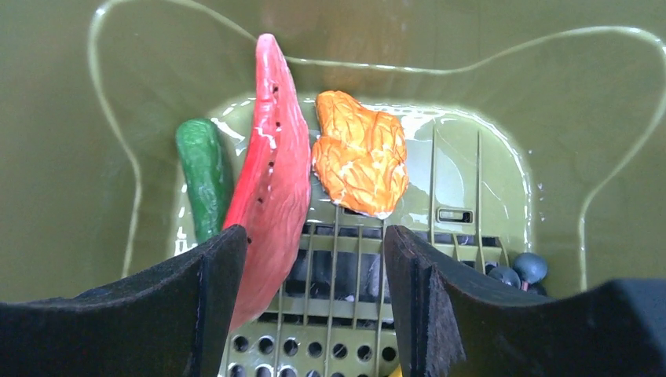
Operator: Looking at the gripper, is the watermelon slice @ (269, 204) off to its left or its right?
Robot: left
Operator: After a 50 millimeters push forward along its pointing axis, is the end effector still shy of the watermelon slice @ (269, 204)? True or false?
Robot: false
